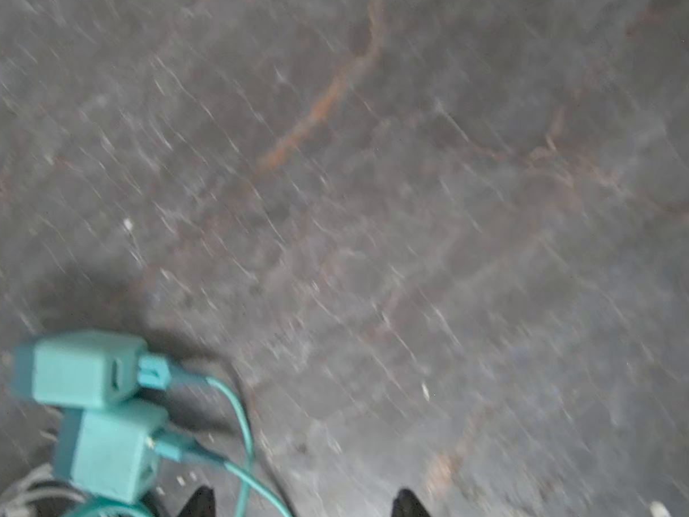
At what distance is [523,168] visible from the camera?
192mm

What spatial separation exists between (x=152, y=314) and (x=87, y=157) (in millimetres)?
89

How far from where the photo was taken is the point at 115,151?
200 mm

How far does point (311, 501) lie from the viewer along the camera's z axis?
0.611 feet

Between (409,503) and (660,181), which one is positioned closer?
(409,503)

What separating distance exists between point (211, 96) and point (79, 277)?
0.387 feet

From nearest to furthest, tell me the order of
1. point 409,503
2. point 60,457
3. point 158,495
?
1. point 409,503
2. point 60,457
3. point 158,495

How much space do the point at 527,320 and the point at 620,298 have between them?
41 mm

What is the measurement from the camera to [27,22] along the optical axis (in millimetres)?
206

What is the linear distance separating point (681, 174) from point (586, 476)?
13.5cm

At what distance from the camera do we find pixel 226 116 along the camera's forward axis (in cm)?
19.9

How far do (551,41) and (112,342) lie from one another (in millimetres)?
248

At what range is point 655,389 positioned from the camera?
0.18m

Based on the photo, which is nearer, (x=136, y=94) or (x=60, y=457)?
(x=60, y=457)

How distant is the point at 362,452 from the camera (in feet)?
0.61

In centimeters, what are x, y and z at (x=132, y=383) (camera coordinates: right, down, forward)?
(-10.7, 5.9, 17.7)

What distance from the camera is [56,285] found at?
7.78 inches

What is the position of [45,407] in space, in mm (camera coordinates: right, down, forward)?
(-171, 80, 194)

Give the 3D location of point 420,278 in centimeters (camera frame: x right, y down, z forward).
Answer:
(3.6, 1.0, 19.1)

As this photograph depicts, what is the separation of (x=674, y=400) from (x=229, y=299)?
0.21 meters

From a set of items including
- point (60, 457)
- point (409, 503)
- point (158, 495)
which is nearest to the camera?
point (409, 503)

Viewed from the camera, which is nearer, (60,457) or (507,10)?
(60,457)

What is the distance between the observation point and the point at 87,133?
0.20 metres
